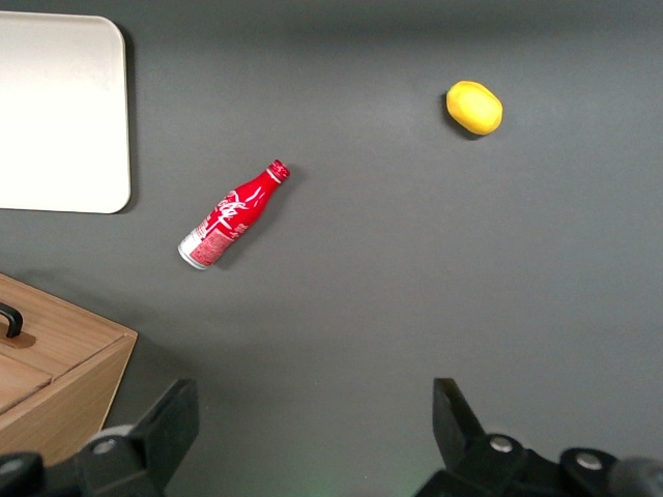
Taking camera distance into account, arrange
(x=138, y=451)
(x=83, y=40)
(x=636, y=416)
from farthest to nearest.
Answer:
(x=636, y=416)
(x=83, y=40)
(x=138, y=451)

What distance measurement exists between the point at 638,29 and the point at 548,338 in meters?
0.443

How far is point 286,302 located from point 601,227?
47.3 cm

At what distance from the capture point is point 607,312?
0.595m

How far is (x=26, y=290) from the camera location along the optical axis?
1.913 feet

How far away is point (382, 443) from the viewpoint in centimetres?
63.3

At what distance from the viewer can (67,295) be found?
60.0 cm

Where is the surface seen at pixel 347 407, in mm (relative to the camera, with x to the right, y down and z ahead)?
(18, 248, 624)

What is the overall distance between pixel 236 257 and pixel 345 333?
199 millimetres

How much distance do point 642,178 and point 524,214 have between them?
0.563ft

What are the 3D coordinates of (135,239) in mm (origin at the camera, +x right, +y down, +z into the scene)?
(-296, -14, 585)

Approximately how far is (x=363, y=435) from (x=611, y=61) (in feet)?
2.130

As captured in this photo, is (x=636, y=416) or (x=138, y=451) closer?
(x=138, y=451)

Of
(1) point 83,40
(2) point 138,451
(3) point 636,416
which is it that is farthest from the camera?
(3) point 636,416

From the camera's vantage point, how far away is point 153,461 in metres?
0.108

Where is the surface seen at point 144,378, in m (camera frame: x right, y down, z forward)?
(-0.299, 0.202, 0.620)

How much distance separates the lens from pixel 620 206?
568 mm

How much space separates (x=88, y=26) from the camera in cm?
54.2

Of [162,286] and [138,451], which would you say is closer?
[138,451]

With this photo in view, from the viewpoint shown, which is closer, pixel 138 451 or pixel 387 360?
pixel 138 451

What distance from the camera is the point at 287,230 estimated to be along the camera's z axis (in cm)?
58.1

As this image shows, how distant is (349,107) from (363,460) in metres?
0.544

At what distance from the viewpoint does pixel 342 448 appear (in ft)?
2.083
